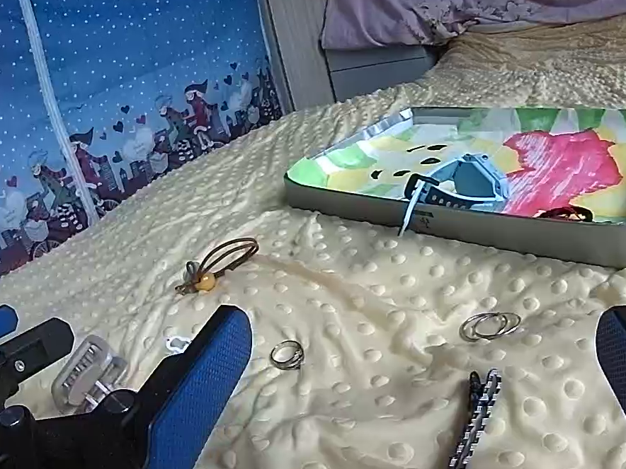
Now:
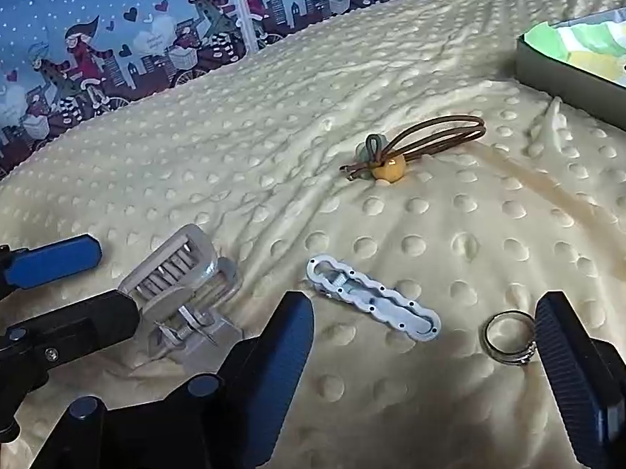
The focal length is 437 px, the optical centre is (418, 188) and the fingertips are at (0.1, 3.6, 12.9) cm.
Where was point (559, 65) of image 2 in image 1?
[313, 189]
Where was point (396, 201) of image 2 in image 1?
[211, 299]
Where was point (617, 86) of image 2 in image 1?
[352, 194]
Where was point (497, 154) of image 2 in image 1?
[270, 259]
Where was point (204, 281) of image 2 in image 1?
[107, 366]
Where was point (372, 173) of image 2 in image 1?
[195, 287]
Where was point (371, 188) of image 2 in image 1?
[196, 296]
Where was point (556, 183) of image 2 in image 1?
[305, 267]
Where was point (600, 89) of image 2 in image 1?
[342, 199]
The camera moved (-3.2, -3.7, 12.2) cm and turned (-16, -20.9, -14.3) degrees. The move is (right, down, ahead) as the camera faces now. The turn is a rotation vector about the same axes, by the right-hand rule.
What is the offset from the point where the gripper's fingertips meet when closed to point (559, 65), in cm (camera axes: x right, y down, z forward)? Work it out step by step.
Same point in image 1: (313, 189)
Lens distortion: too large to triangulate
Depth ≈ 27.4 cm
Right of the camera ≈ 9.4 cm
Down from the camera ≈ -8.3 cm
Offset = (right, down, depth) - fingertips = (9.4, -8.3, 27.4) - (0.1, 3.6, 12.9) = (9.3, -11.9, 14.5) cm
Would closing now pinch that exact spot? no
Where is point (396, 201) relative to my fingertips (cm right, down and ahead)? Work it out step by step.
Same point in image 1: (211, 299)
Lens distortion: too large to triangulate
Depth ≈ 20.3 cm
Right of the camera = (x - centre x) * depth / focal length = (396 - 418) * 20.3 / 437 = -1.0 cm
Down from the camera = (y - centre y) * depth / focal length = (201 - 188) * 20.3 / 437 = 0.6 cm
Offset = (right, down, depth) - fingertips = (-1.0, 0.6, 20.3) - (0.1, 3.6, 12.9) = (-1.1, -3.0, 7.4) cm
Would closing now pinch that exact spot? no
